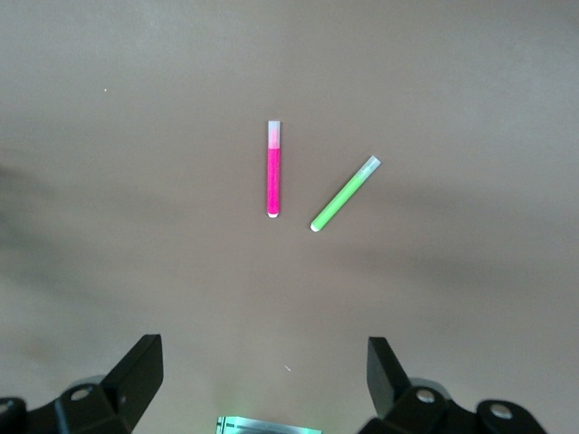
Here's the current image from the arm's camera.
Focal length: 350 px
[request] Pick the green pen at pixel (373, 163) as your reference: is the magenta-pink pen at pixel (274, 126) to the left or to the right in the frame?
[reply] left
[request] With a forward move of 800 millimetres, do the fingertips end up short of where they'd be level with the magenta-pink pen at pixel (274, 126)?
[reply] no
